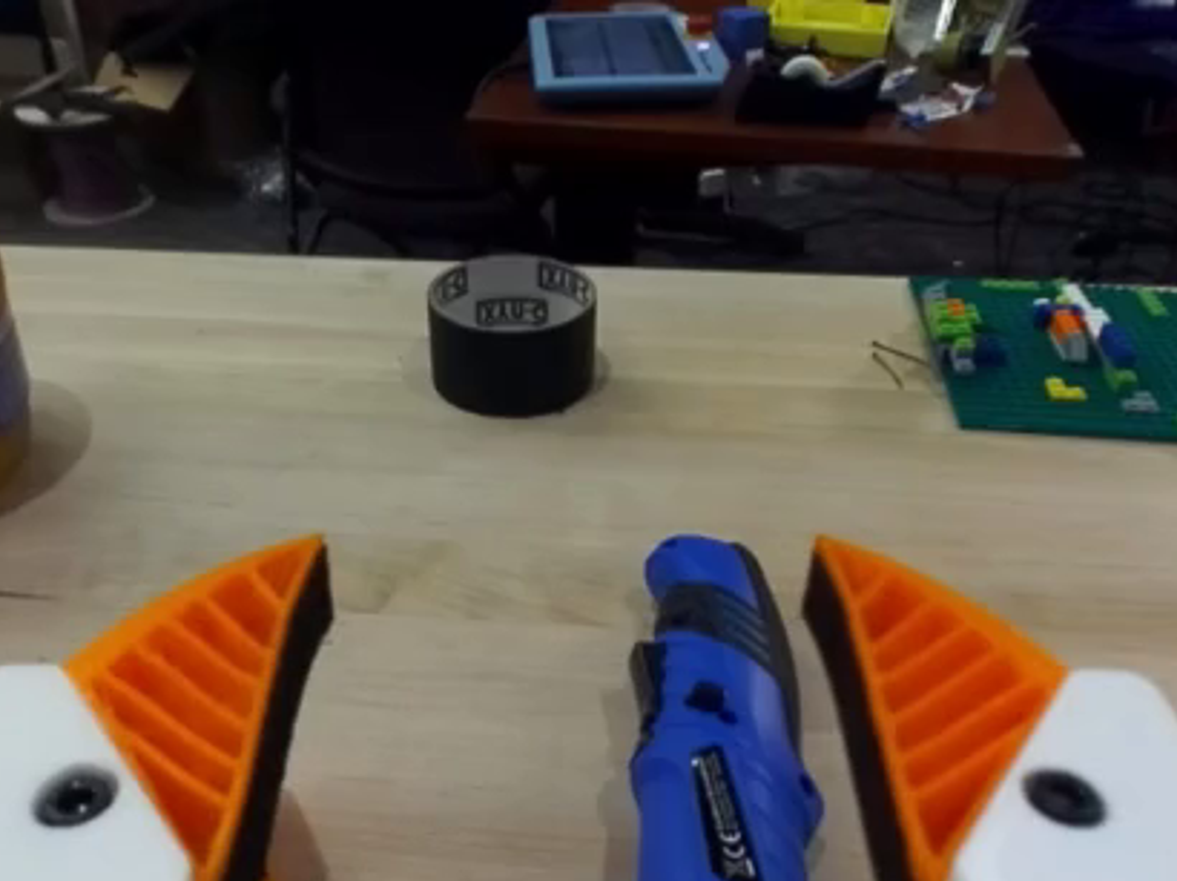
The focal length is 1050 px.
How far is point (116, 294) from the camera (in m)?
0.620
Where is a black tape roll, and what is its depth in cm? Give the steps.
Location: (512, 302)
Edges: (432, 335), (592, 335)
Size in the image = 592 - 432 = 160 px
True size ≈ 7.8 cm
Depth = focal length · true size / size in the image = 1050 · 7.8 / 160 = 51.2 cm
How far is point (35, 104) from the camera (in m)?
2.844
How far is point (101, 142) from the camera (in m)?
2.893
